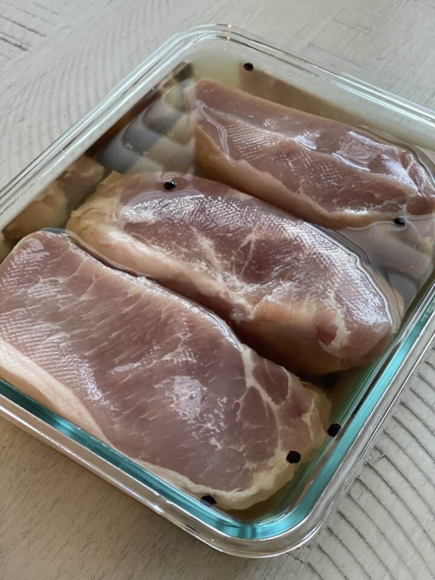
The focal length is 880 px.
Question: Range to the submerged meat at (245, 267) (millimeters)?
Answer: approximately 334 mm

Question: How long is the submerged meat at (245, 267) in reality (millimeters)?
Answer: approximately 125 mm

